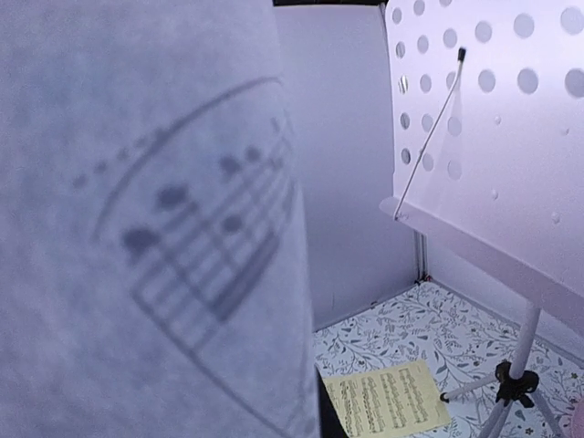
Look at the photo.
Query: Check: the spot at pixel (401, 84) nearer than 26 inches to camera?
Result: yes
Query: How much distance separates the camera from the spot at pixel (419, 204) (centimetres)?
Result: 34.5 centimetres
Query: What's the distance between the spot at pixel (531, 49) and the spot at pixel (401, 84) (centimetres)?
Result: 18.2 centimetres
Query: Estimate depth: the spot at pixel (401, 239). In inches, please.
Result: 40.0 inches
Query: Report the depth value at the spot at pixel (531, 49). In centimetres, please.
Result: 15.5 centimetres
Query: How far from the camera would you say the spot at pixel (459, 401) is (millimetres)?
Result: 517 millimetres
